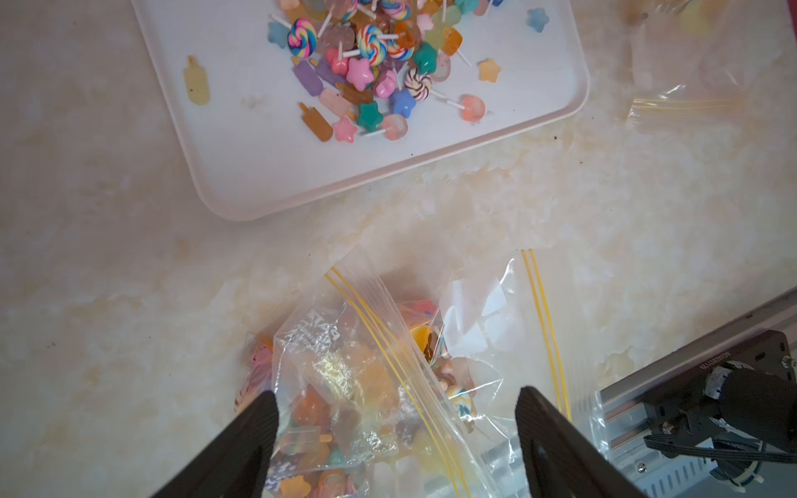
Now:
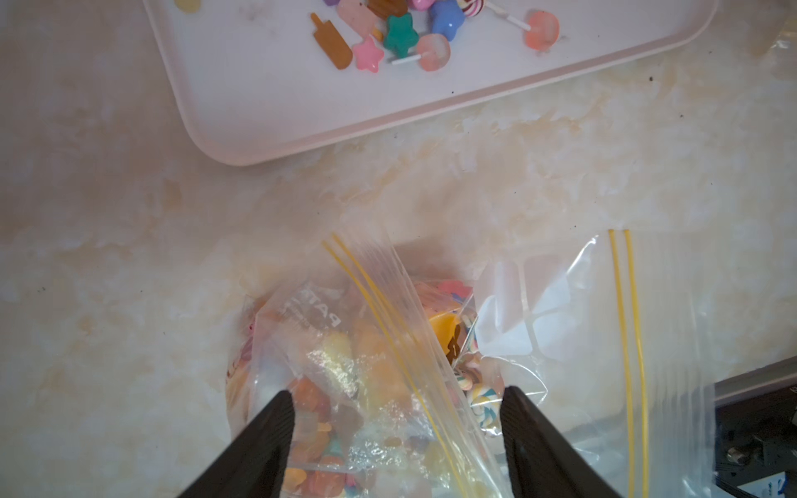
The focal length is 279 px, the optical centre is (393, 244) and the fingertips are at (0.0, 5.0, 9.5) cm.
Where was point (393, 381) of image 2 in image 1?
[384, 378]
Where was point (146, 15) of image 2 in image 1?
[164, 107]
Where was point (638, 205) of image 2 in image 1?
[561, 229]
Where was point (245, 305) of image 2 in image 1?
[247, 341]
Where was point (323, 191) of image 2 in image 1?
[313, 236]
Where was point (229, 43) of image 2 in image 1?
[233, 126]
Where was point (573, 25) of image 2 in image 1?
[495, 104]
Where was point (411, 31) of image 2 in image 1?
[377, 113]
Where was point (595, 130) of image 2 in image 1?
[521, 176]
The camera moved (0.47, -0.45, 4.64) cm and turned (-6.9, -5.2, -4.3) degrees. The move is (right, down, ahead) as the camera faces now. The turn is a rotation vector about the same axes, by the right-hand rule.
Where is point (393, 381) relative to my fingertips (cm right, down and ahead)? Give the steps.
Match in image 1: (384, 378)
Lens distortion: small
Corrected for the turn = (384, 378) rotated by (6.9, 5.2, 4.3) degrees = (401, 339)
Parallax in y = 339 − 381 = -42 px
Pixels from centre = 339 − 244 = 95 px
Depth = (focal length × move down − pixels from centre × move ahead) / parallax = (279 × (-0.45) − 95 × 4.64) / (-42) = (-125.55 − 440.8) / (-42) = -566.35 / (-42) = 13.5 cm
Right of the camera ≈ 0.0 cm
Down from the camera ≈ 6.2 cm
Offset = (right, down, depth) − fingertips = (0.0, 6.2, 13.5) − (0.0, 5.0, 9.5) = (0.0, 1.2, 4.0) cm
Between the fingers? no
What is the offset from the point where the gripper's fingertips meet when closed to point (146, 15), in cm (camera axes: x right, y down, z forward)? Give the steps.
Match in image 1: (164, 107)
Lens distortion: small
Corrected for the turn = (164, 107) rotated by (6.9, 5.2, 4.3) degrees = (201, 57)
Parallax in x = 201 − 146 = 55 px
Pixels from centre = 201 − 393 = -192 px
Depth = (focal length × move right − pixels from centre × move ahead) / parallax = (279 × 0.47 − (-192) × 4.64) / 55 = (131.13 − (-890.88)) / 55 = 1022.01 / 55 = 18.6 cm
Right of the camera ≈ -16.5 cm
Down from the camera ≈ -14.3 cm
Offset = (right, down, depth) − fingertips = (-16.5, -14.3, 18.6) − (0.0, 5.0, 9.5) = (-16.5, -19.3, 9.1) cm
Between the fingers? no
